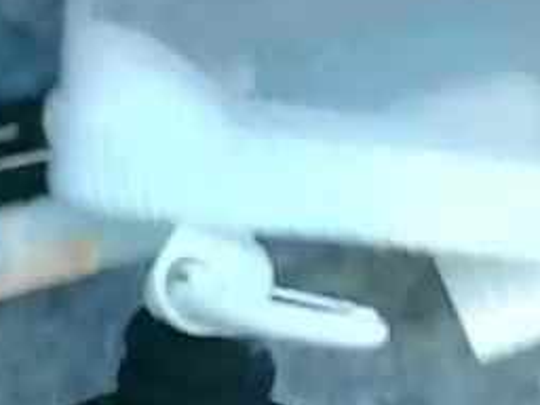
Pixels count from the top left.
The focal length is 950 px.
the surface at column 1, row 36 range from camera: 12.8 cm.
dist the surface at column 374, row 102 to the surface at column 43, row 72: 4.6 cm.
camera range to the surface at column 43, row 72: 13.1 cm.
